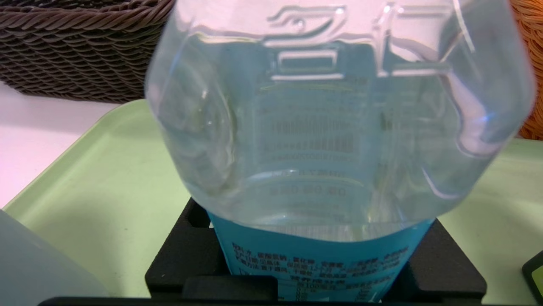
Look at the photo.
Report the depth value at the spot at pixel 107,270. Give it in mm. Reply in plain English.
The estimated depth of the spot at pixel 107,270 from the camera is 157 millimeters.

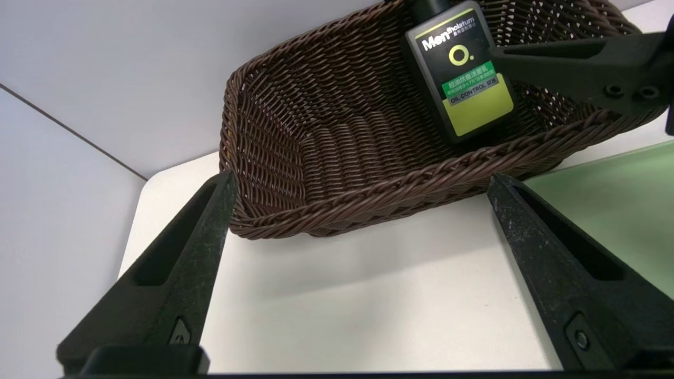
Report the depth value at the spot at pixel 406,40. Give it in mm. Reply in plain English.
The estimated depth of the spot at pixel 406,40 from the camera is 273 millimeters.

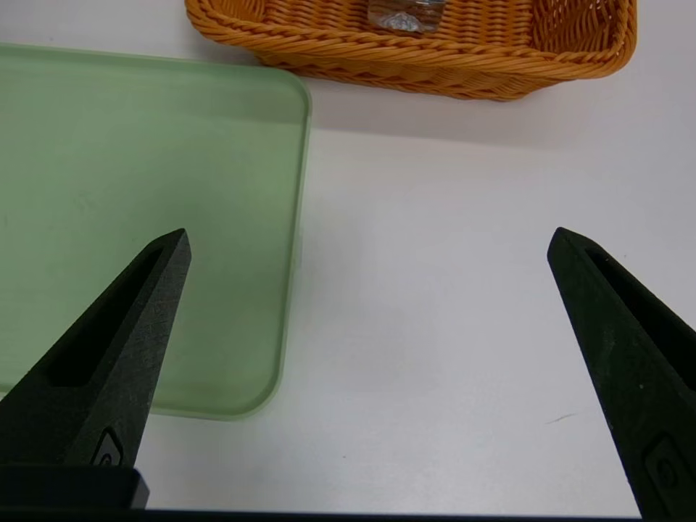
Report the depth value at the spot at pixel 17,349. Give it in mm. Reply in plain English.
The estimated depth of the spot at pixel 17,349 from the camera is 319 millimeters.

